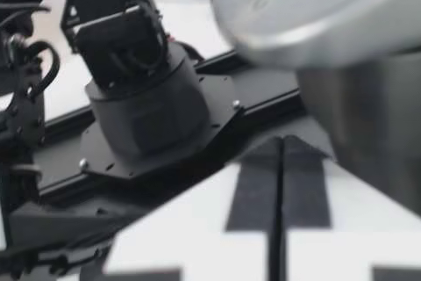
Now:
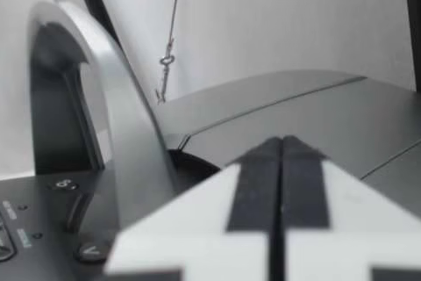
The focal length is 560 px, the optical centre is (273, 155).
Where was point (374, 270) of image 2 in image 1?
on the gripper
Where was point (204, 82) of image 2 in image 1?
out of view
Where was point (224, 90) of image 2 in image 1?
out of view
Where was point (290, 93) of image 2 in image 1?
out of view
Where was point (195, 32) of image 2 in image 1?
out of view
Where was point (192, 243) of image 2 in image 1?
on the gripper
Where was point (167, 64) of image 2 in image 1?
out of view
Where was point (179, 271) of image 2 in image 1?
on the gripper
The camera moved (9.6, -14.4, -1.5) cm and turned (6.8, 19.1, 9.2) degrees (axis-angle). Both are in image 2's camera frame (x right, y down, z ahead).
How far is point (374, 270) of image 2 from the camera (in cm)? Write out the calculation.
In image 1: it moves with the camera, so can't triangulate
Depth by eye ≈ 6.6 cm
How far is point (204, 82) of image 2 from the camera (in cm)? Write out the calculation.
In image 1: out of view, so can't triangulate
Depth by eye ≈ 58.6 cm
